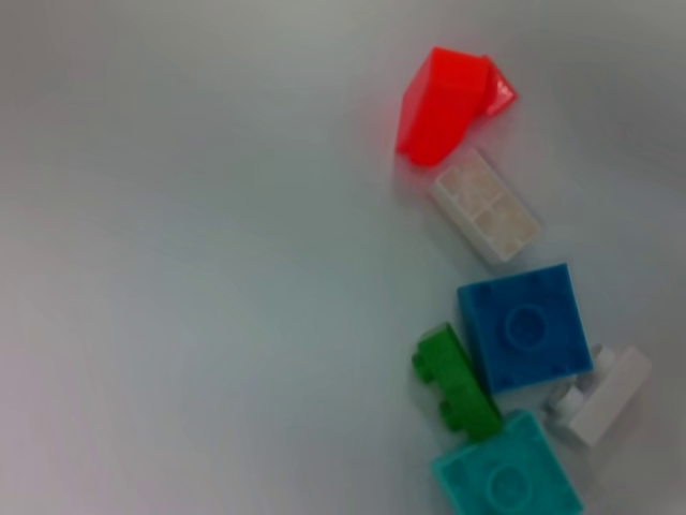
* **the blue block width across:** 3.3 cm.
* **estimated depth of the blue block:** 18.6 cm.
